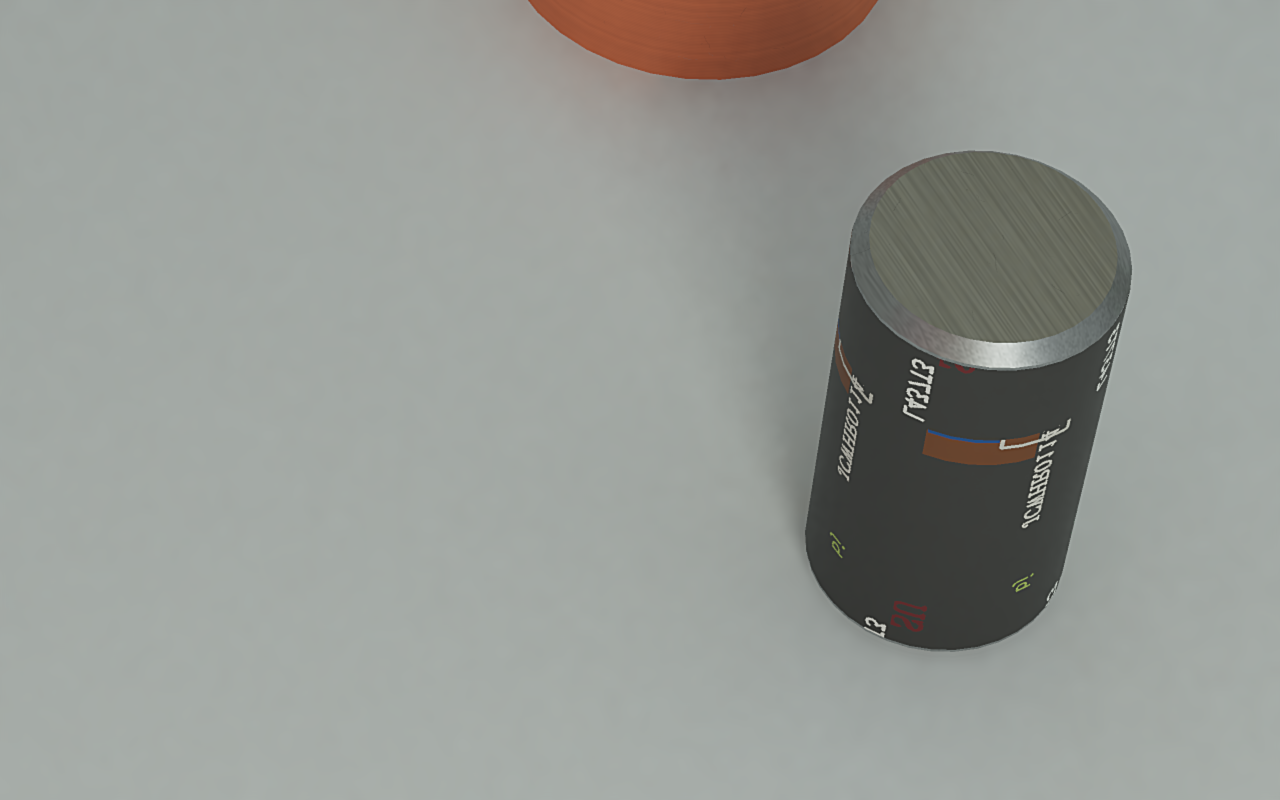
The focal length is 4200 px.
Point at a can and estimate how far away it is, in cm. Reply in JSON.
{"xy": [964, 397], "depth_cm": 96.6}
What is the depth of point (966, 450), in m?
0.981
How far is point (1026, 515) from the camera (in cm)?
100.7
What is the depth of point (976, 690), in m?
1.045
